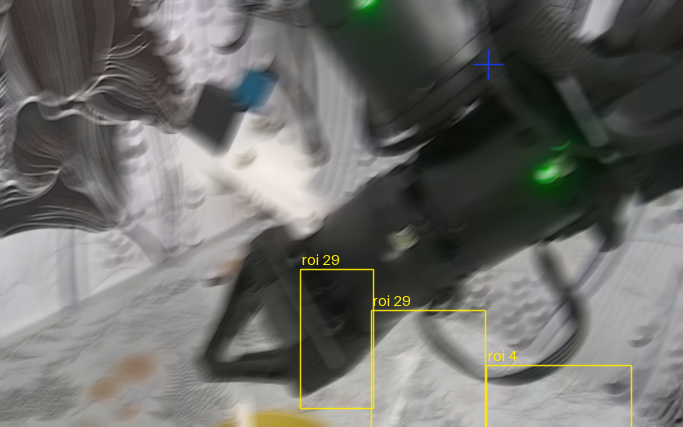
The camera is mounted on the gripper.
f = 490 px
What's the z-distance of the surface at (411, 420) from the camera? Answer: 50.4 cm.
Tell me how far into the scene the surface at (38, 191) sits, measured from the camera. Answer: 50.1 cm.
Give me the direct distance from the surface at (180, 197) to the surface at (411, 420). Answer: 41.4 cm.
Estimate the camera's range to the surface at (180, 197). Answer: 68.2 cm.
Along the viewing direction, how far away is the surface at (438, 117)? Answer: 18.5 cm.
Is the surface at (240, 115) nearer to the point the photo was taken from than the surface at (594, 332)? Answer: Yep.
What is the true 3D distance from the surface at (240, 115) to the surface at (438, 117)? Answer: 9.8 cm.
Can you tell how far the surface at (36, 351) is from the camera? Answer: 47.6 cm.
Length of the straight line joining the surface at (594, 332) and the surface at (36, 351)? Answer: 65.8 cm.
